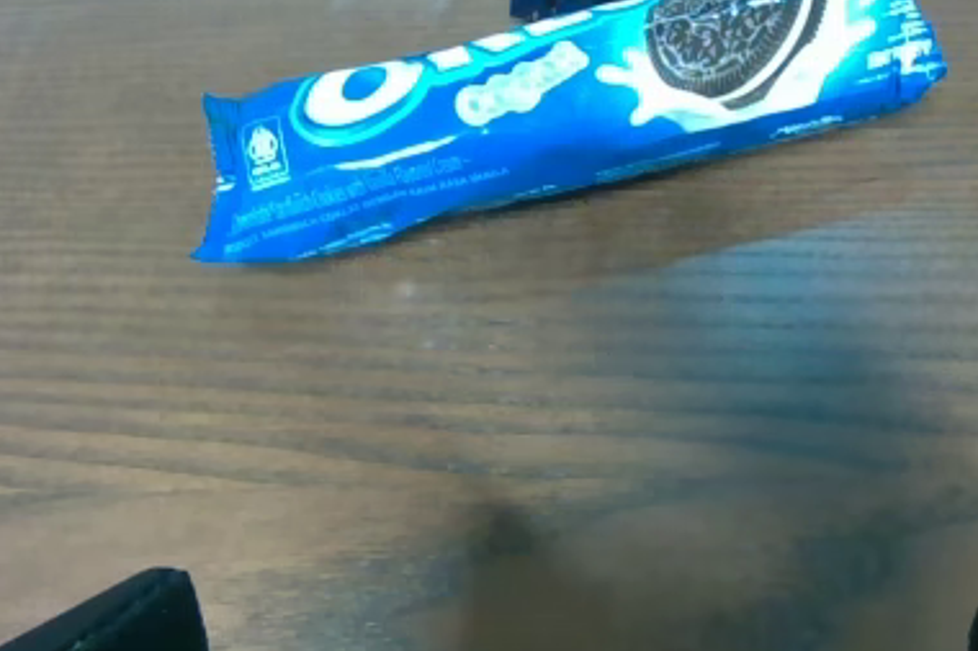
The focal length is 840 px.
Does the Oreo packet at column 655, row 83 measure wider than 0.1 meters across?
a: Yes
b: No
b
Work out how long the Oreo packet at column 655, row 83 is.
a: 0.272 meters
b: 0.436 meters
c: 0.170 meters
c
